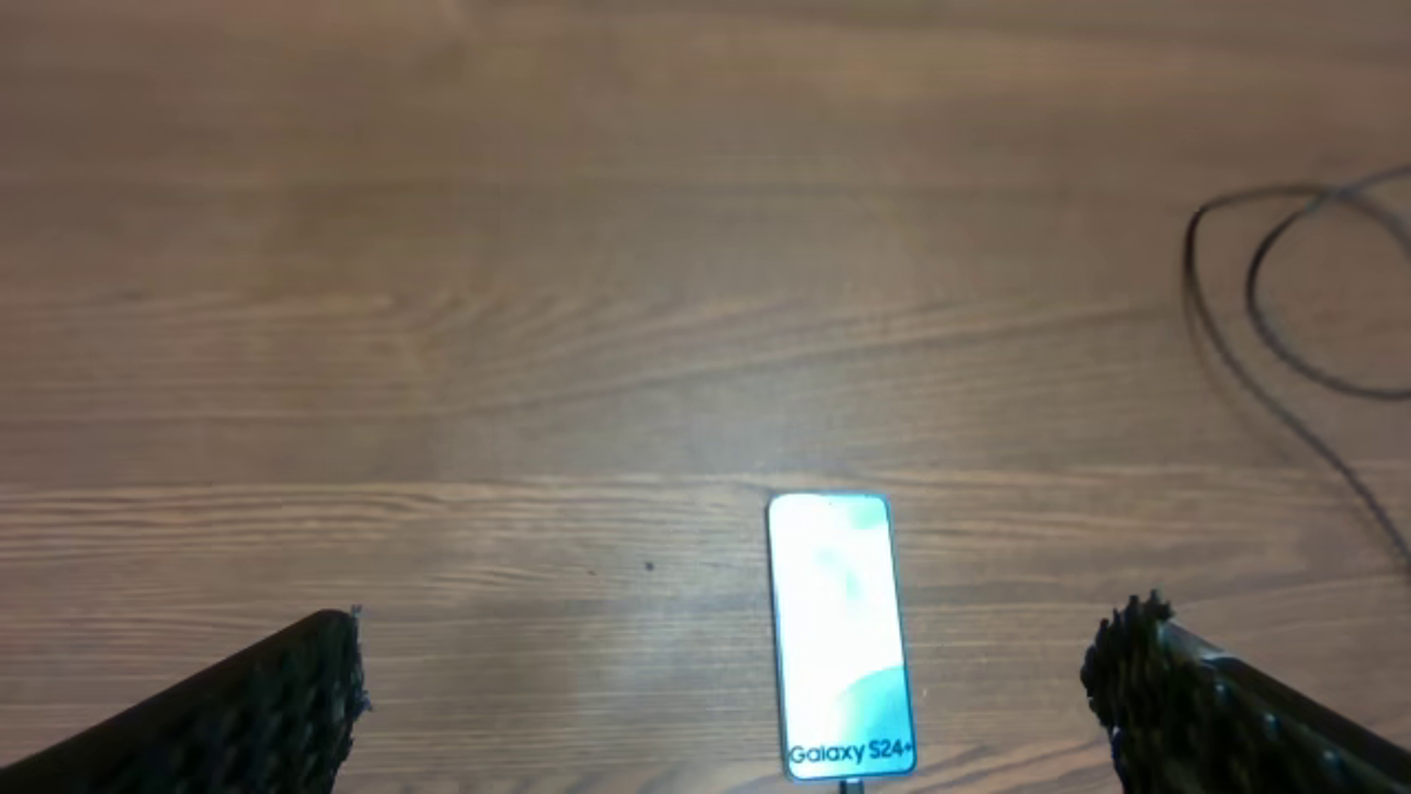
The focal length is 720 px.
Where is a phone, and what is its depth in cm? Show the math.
Pixel: (845, 691)
Endpoints: (776, 639), (899, 630)
Size in the image = sqrt((899 - 776)**2 + (639 - 630)**2) = 123 px
Actual size ~ 7.4 cm
Distance = focal length * actual size / size in the image = 720 * 7.4 / 123 = 43.3 cm
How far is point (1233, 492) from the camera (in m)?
0.484
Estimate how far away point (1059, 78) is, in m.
0.581
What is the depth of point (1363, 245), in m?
0.565
